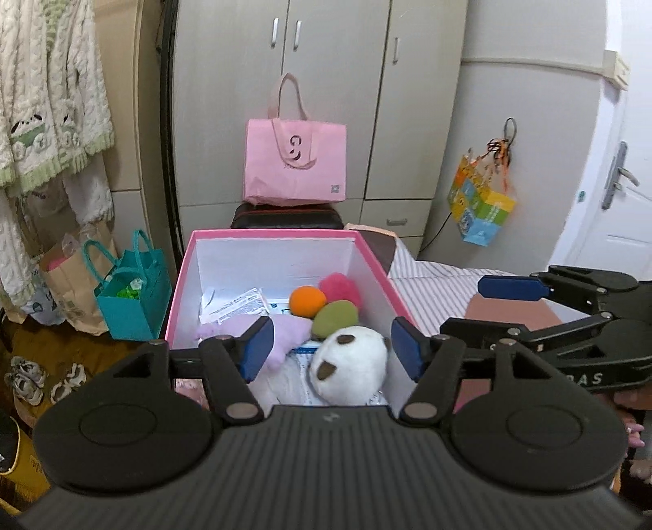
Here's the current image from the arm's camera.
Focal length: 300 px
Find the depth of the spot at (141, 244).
97.3 cm

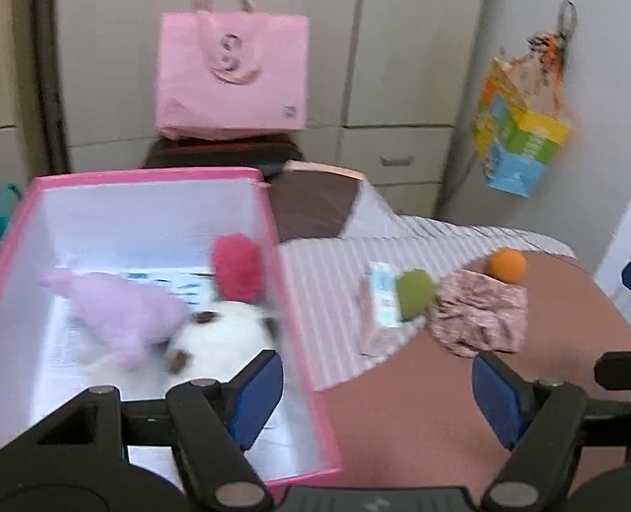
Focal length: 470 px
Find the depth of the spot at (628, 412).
7.6 cm

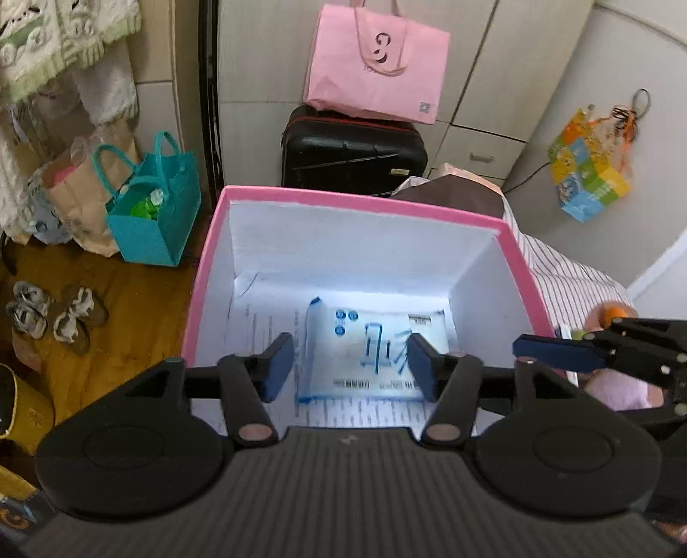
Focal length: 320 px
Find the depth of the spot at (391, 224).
21.8 cm

